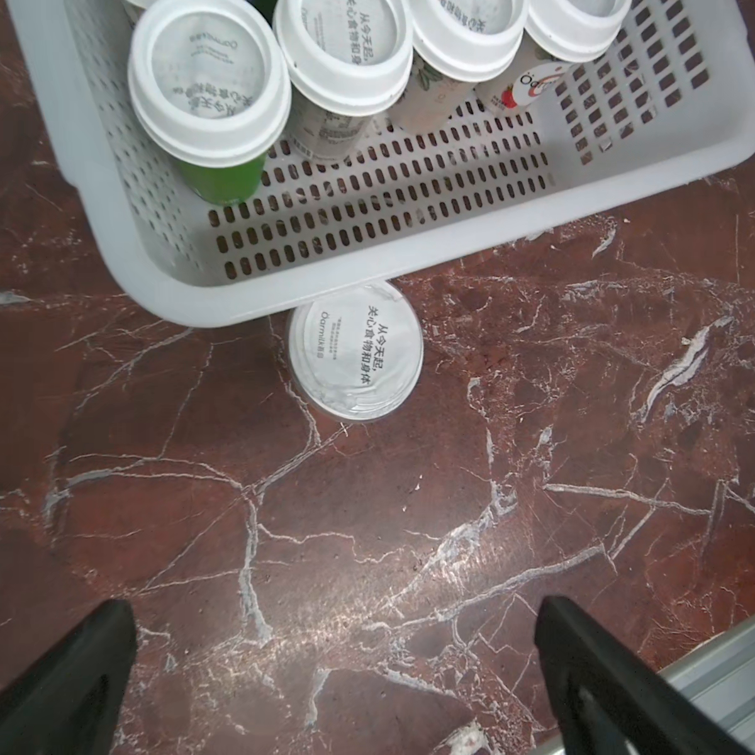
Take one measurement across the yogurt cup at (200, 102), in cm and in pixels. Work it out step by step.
Real size ≈ 6.8 cm
Edge pixels: (132, 102), (289, 102)
Apparent size = 289 − 132 = 157 px
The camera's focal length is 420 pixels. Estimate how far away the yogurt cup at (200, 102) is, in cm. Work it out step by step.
Distance from the camera = focal length × real size ÷ apparent size = 420 × 6.8 ÷ 157 = 18.2 cm
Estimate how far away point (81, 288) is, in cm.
24.2
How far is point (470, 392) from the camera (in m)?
0.289
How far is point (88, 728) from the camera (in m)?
0.081
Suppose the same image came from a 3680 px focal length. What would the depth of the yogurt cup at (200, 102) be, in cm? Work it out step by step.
Distance from the camera = focal length × real size ÷ apparent size = 3680 × 6.8 ÷ 157 = 159.4 cm
